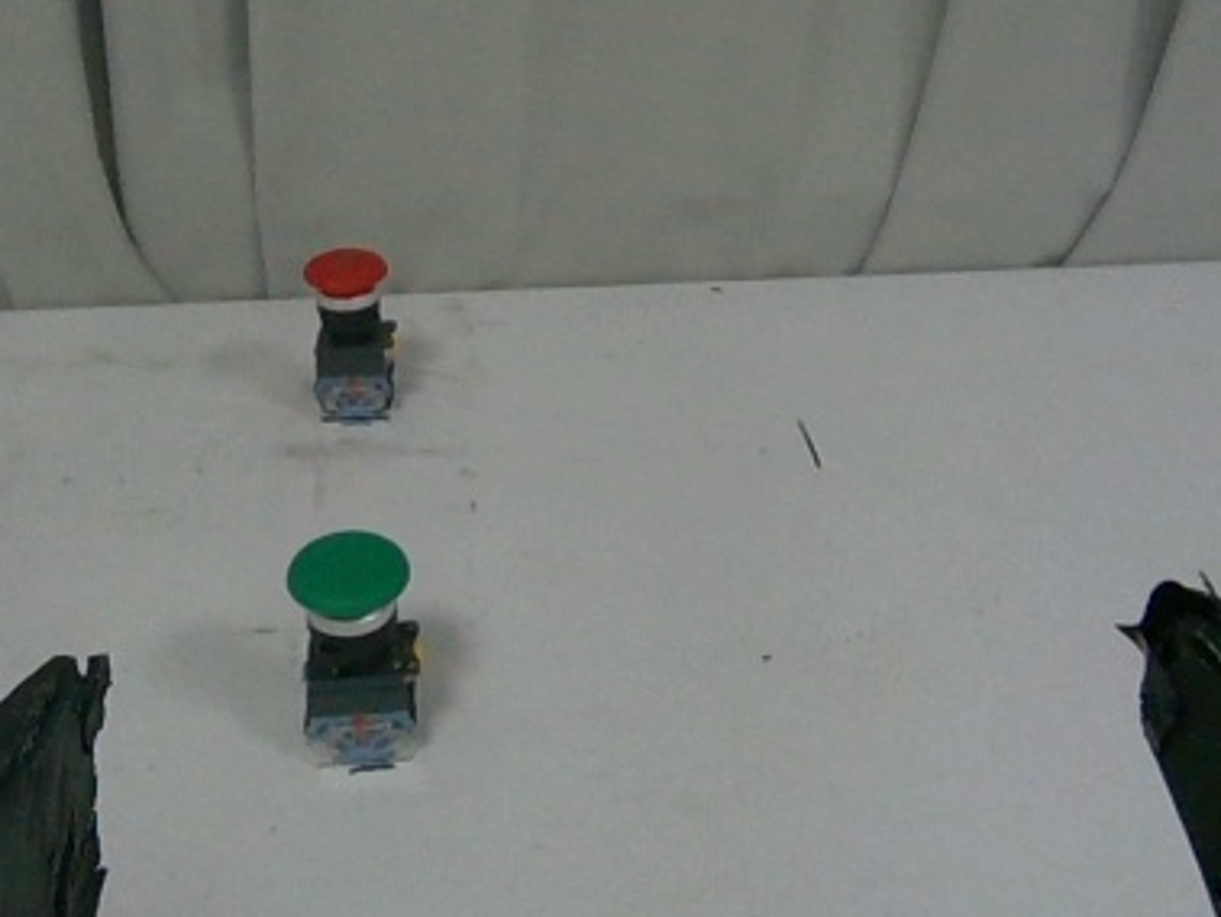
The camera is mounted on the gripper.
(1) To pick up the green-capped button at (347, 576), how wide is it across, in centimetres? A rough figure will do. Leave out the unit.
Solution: 4
